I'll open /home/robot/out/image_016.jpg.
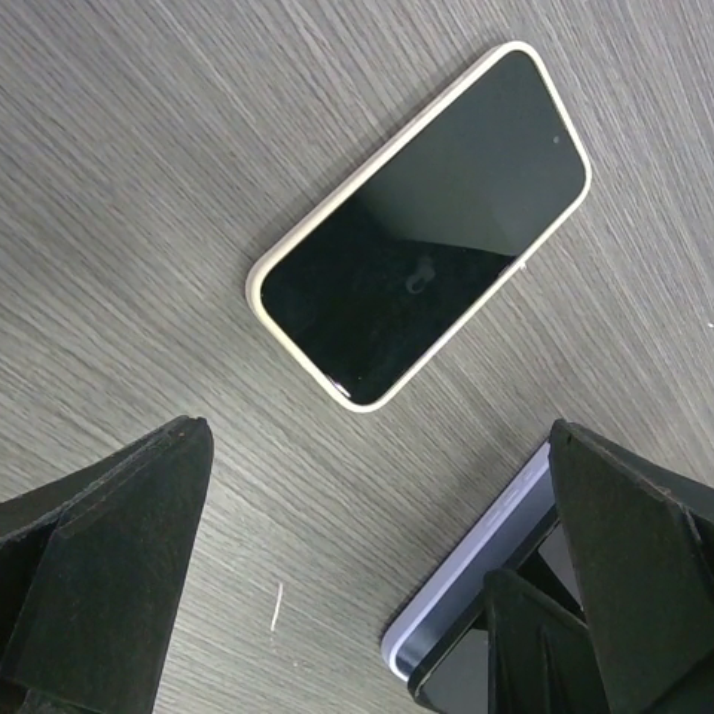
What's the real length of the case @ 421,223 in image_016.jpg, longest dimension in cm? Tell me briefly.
Somewhere around 15.0 cm.
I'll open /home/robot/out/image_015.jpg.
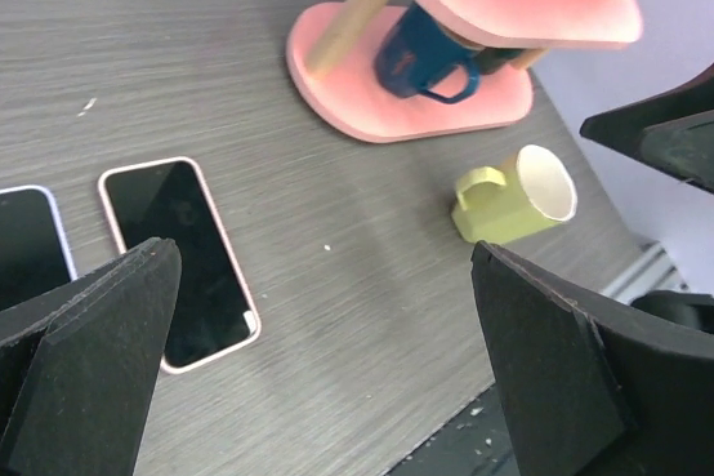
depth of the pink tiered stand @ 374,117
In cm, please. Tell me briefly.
Maybe 54.0 cm.
